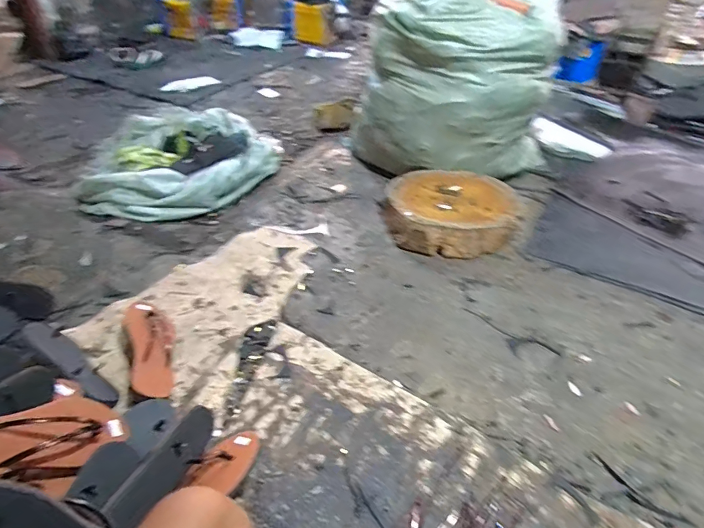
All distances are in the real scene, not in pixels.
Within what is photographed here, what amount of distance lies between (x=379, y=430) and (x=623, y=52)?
220.1 cm

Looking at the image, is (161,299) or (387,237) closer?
(161,299)

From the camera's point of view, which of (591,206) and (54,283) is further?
(591,206)

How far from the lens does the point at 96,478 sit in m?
0.547

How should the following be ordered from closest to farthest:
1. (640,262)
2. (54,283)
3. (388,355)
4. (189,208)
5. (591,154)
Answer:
(388,355) → (54,283) → (640,262) → (189,208) → (591,154)

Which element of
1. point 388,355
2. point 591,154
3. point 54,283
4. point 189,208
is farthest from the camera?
point 591,154

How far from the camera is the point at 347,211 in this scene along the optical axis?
4.309 ft

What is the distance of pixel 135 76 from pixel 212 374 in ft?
7.268

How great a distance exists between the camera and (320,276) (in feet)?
3.529

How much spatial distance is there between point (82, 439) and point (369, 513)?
416 millimetres

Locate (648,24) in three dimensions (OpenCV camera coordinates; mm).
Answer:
(1334, -1080, 2062)

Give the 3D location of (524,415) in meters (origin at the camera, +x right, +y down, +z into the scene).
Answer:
(0.313, 0.275, 0.800)

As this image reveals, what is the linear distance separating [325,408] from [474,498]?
0.279 m

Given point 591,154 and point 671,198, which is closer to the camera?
point 671,198

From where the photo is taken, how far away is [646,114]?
1859mm

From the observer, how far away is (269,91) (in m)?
2.256

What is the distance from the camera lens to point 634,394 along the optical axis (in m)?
0.848

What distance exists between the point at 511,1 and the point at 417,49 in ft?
0.952

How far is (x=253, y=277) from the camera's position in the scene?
1.051m

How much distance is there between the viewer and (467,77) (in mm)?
1227

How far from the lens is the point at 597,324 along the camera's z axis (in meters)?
0.993

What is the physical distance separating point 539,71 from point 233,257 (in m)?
0.996

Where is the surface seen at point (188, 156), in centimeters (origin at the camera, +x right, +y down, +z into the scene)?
(-53.9, -35.3, 145.9)
